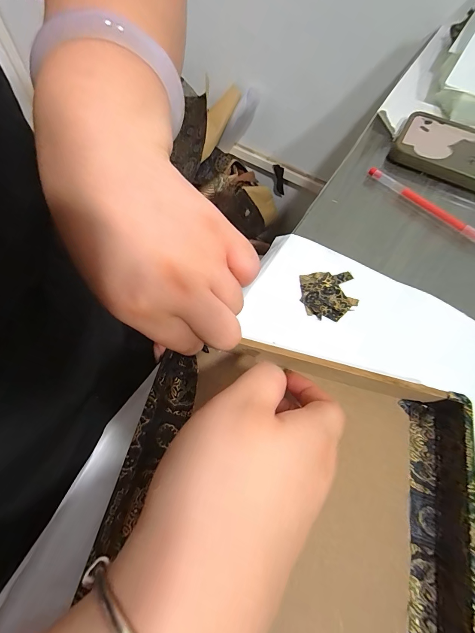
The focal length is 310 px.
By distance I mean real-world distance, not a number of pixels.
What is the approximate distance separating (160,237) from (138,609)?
0.14m

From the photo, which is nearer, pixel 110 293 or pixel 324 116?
pixel 110 293

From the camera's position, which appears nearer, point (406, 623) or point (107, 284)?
point (107, 284)

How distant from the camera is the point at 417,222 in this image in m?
0.33

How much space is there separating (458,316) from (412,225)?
10.7 cm

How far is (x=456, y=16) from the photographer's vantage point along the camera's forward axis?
454 millimetres

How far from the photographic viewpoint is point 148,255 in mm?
152

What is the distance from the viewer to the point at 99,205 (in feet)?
0.49

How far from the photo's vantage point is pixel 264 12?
517 millimetres

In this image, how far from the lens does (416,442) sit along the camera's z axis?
228 millimetres

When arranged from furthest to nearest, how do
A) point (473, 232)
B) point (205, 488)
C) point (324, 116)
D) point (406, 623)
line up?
point (324, 116), point (473, 232), point (406, 623), point (205, 488)

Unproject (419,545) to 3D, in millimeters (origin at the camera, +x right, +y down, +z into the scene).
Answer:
(113, 144, 201)

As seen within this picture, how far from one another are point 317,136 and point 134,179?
674 mm

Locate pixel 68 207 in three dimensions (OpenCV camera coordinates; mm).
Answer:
(-87, -56, 154)

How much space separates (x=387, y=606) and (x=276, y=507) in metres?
0.14

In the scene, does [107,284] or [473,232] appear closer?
[107,284]

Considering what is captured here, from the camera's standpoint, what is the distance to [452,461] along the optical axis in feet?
0.70

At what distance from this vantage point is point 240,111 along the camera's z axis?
731 mm

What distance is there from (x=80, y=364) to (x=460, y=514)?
36.2 cm

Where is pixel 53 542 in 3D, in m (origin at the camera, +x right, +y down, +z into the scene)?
(-0.117, 0.143, 0.185)

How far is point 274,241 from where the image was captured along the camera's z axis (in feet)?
1.04

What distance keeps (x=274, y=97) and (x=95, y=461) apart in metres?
0.74

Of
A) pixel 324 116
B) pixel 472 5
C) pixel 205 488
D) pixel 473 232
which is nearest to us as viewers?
pixel 205 488
